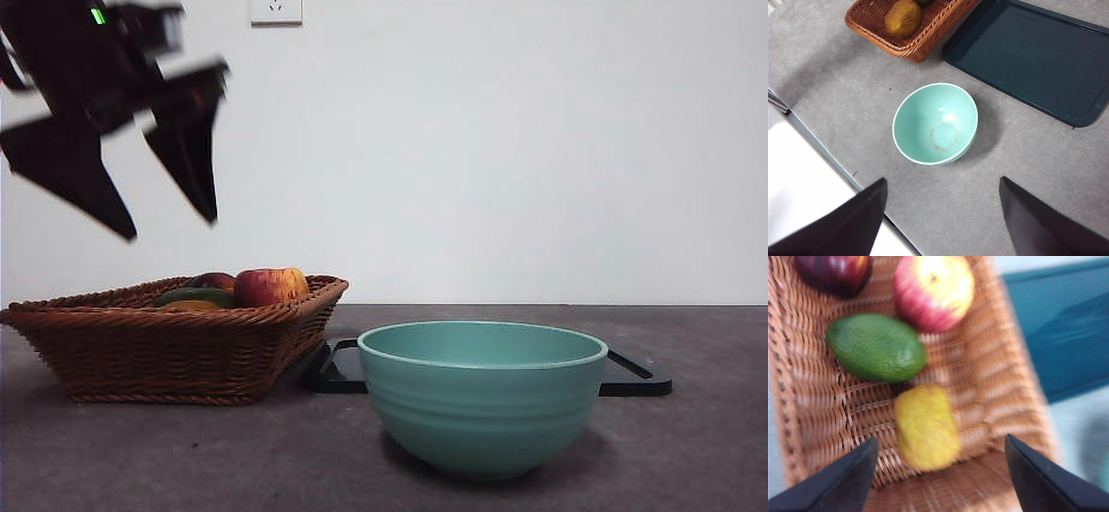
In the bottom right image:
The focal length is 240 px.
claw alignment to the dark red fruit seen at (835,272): 8.8 centimeters to the left, 8.7 centimeters up.
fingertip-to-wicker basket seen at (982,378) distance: 12.8 centimeters.
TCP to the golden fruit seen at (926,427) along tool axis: 5.9 centimeters.
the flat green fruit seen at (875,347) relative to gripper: 5.4 centimeters to the left, 3.2 centimeters up, 8.3 centimeters forward.
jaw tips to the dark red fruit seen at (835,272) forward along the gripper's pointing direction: 11.3 centimeters.
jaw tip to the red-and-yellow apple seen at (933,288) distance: 12.5 centimeters.
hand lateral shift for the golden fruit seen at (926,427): 1.3 centimeters to the left.
